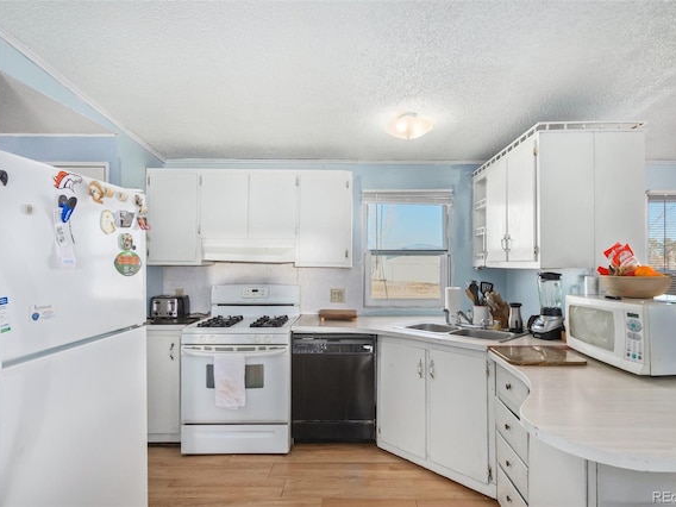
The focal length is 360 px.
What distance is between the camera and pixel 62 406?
1295 millimetres

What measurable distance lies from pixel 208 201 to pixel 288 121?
1.10m

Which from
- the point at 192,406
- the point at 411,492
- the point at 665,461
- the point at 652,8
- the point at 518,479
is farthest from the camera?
the point at 192,406

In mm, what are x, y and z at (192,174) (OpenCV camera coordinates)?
(-1247, -679, 3159)

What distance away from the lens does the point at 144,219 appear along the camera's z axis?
1805 millimetres

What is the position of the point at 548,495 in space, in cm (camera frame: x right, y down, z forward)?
(81, 93, 137)

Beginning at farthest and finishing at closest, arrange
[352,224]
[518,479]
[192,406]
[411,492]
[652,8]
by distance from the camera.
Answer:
[352,224]
[192,406]
[411,492]
[518,479]
[652,8]

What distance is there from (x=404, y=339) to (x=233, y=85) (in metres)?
1.94

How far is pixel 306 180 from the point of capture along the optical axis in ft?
10.3

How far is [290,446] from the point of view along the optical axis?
2745 mm

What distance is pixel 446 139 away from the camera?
281cm

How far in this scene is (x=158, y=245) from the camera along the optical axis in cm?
312

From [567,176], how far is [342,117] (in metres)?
1.42

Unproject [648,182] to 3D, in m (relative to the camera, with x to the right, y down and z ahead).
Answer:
(2.90, -0.66, 3.32)

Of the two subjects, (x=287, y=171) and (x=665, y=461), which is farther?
(x=287, y=171)

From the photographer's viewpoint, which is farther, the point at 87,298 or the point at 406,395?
the point at 406,395

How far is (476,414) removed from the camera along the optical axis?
2.16m

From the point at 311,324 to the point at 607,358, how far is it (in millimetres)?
1933

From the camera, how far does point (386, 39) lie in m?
1.57

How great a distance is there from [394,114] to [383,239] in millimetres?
1358

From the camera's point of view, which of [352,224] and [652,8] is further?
[352,224]

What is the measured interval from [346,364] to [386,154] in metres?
1.83

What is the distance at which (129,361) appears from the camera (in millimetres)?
1677
